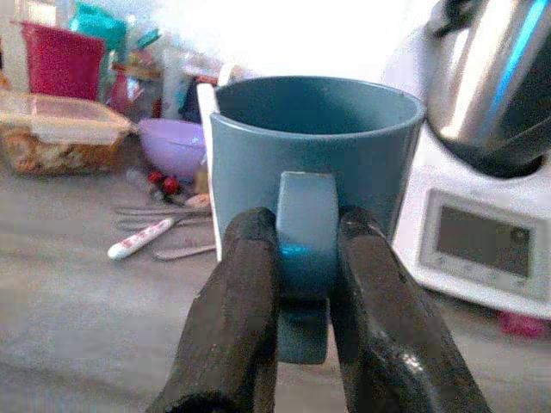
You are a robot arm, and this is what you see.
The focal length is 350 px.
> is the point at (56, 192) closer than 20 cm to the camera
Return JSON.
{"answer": false}
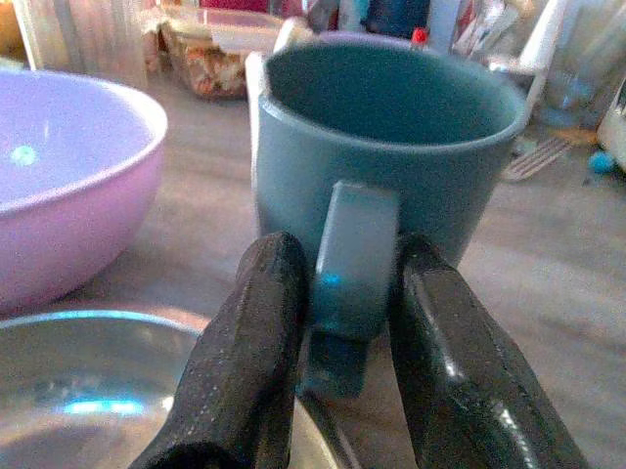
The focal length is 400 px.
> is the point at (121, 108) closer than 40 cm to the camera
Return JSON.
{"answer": true}
